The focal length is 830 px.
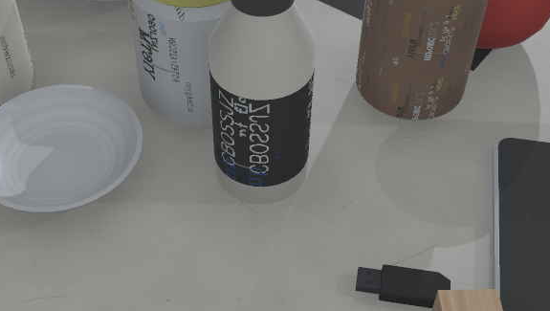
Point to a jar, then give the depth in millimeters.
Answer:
[180, 13], 426 millimeters

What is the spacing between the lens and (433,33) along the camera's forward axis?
44.2 cm

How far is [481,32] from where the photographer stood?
506 mm

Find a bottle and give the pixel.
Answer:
(261,83)

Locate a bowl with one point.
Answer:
(55,148)

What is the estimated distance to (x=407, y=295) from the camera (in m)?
0.407

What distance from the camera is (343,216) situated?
45.0cm

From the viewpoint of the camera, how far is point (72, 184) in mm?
456

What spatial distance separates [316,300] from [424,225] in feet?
0.251

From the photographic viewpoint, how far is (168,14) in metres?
0.427

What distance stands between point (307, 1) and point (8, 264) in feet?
0.900

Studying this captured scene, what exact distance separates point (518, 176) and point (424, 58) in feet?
0.274

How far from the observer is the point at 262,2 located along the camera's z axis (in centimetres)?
36.6

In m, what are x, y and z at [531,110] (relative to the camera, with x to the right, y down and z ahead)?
(0.155, -0.027, 0.506)

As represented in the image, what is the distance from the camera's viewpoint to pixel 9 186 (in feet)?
1.482

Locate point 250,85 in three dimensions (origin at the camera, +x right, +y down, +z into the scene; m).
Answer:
(-0.012, -0.033, 0.389)
